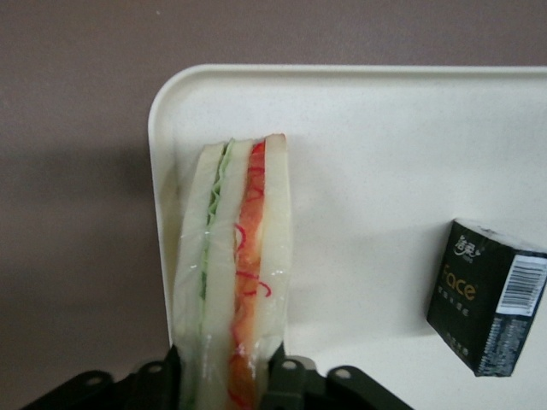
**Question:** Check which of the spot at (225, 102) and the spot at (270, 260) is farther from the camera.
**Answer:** The spot at (225, 102).

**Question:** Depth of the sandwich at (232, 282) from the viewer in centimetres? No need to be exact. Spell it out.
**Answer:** Twelve centimetres.

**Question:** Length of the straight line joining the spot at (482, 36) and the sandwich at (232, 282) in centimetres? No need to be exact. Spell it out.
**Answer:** Twenty centimetres.

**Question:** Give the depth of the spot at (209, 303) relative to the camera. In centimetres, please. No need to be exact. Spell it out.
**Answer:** Twelve centimetres.

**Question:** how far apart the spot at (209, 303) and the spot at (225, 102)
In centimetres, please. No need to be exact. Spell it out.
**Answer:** Eleven centimetres.

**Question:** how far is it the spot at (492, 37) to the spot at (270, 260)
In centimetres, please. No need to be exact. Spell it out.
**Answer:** Eighteen centimetres.

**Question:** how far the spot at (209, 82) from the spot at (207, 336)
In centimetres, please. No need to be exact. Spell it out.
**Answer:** Thirteen centimetres.

